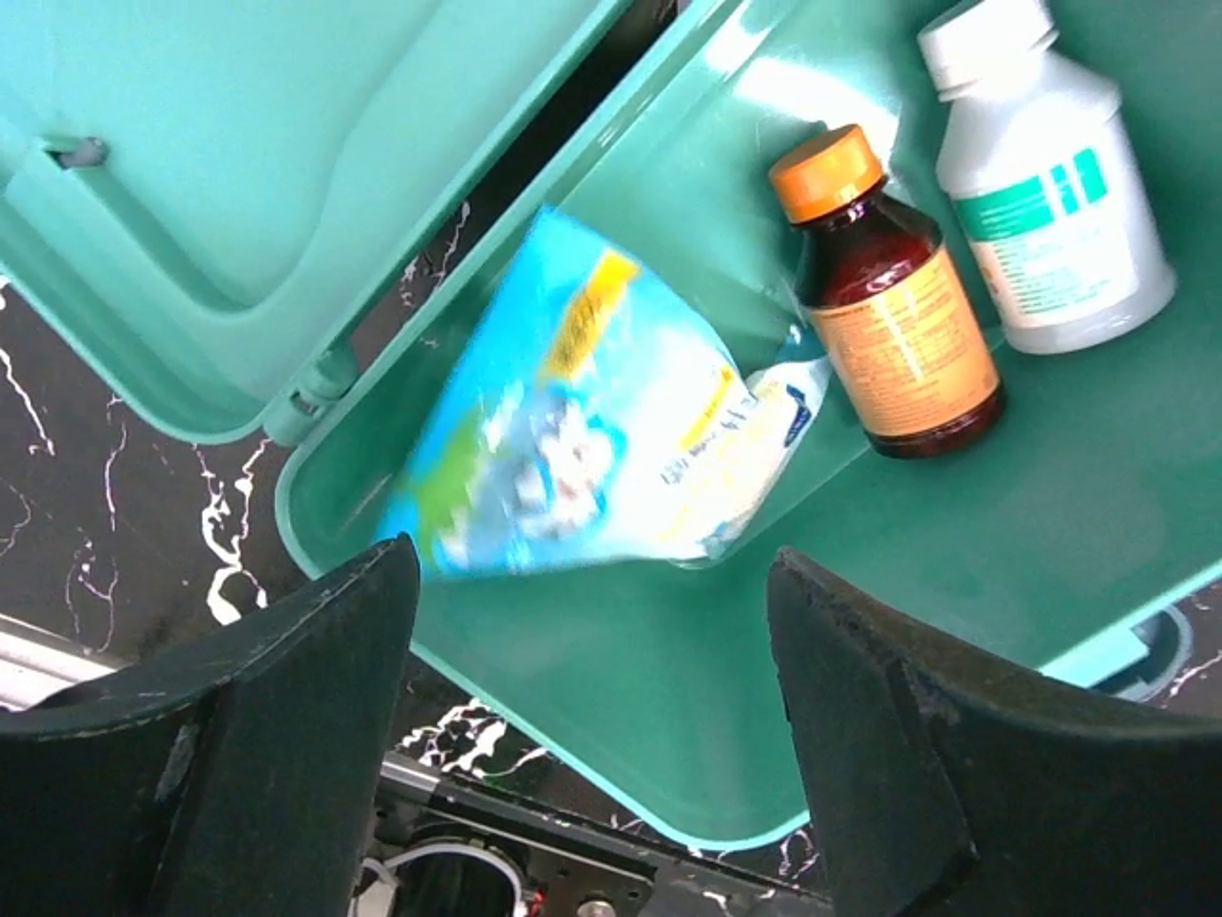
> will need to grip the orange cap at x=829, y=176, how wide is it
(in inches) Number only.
1.1
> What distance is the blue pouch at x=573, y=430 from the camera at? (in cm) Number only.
18.2
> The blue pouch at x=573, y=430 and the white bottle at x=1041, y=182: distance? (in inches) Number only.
5.5
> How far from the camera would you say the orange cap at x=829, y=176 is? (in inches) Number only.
8.0
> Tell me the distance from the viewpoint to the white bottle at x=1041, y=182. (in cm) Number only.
19.5
